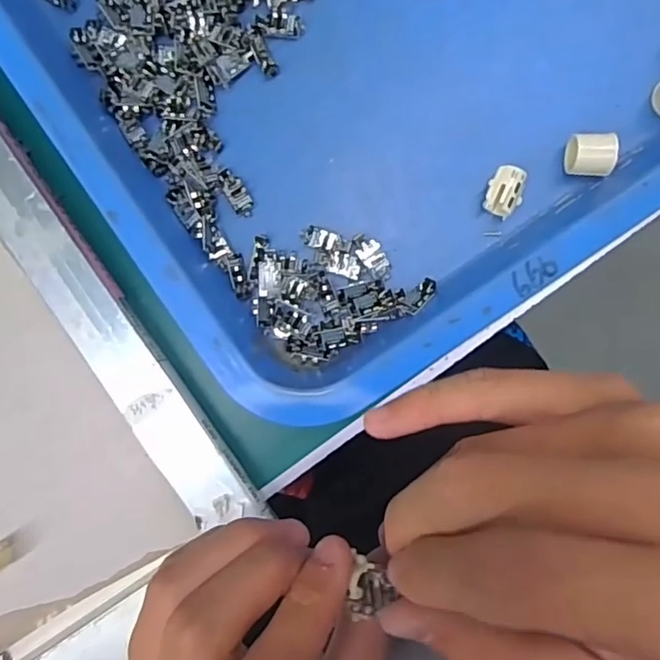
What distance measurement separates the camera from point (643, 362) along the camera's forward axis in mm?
1082

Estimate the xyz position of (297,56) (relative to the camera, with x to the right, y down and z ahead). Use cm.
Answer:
(-1.7, -13.8, 29.1)

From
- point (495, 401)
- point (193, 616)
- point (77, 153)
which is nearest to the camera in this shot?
point (193, 616)

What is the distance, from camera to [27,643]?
0.303 m

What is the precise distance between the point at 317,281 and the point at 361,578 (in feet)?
0.518

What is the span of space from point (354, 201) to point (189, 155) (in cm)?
8.7

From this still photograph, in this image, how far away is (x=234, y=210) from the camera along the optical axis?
29.2 centimetres

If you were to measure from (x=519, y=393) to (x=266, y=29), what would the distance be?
224 mm

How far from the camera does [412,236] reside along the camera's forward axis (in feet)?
0.961

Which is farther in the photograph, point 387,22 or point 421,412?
point 387,22

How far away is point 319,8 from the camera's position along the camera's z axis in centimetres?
28.9

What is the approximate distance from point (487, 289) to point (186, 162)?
0.531 ft

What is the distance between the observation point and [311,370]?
29.1 centimetres

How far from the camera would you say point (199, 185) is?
0.289 m

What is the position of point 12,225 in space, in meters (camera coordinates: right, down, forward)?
(-0.158, -0.052, 0.282)

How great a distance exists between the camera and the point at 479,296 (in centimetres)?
25.6

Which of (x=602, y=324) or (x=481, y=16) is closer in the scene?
(x=481, y=16)

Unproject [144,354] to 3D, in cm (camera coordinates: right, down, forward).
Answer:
(-9.2, 1.2, 28.0)

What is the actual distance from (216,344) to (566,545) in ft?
0.582

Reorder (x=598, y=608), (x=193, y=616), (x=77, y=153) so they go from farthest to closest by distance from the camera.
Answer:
(x=77, y=153)
(x=193, y=616)
(x=598, y=608)

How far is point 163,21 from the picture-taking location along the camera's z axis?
0.289 metres

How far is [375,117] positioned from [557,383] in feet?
0.590

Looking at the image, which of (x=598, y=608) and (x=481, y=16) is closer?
(x=598, y=608)
